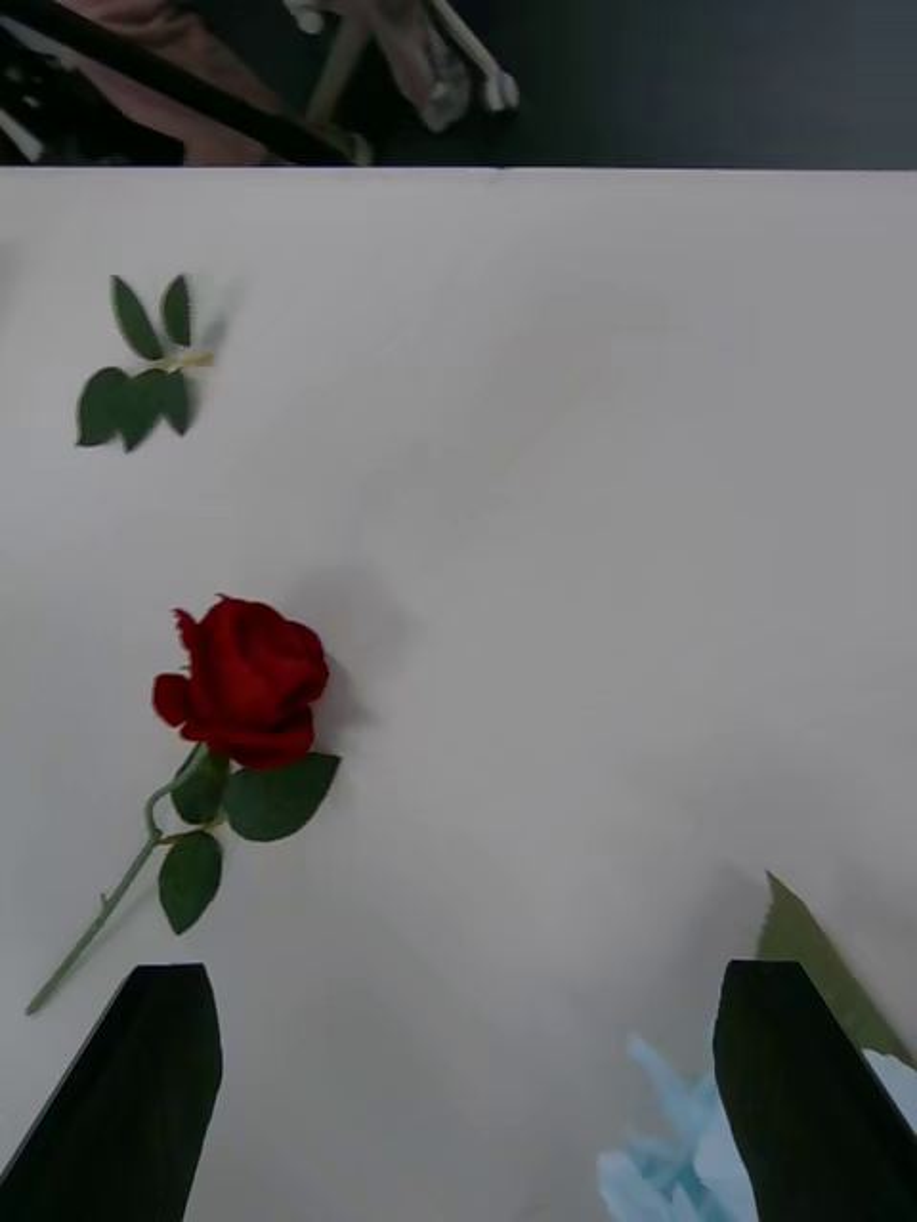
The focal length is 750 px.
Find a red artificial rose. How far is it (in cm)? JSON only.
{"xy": [253, 684], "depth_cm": 34.1}
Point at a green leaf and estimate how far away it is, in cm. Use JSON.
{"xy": [276, 804], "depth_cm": 38.7}
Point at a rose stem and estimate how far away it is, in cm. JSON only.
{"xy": [153, 833], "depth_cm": 43.1}
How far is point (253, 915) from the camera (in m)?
0.387
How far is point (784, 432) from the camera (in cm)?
29.9
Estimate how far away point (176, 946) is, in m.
0.410
